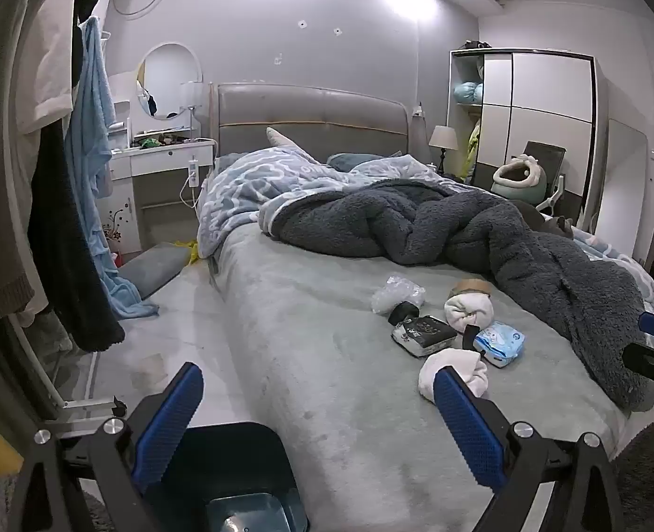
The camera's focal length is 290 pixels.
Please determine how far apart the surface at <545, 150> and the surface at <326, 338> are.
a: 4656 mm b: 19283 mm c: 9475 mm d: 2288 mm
d
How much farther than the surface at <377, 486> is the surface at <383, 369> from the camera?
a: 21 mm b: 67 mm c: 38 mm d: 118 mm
d
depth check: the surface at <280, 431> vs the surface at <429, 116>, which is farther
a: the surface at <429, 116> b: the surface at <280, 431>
a
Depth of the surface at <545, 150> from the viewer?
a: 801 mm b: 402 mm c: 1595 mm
c
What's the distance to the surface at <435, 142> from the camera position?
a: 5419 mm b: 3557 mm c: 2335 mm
c
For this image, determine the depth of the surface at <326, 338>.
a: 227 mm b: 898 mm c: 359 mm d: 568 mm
c
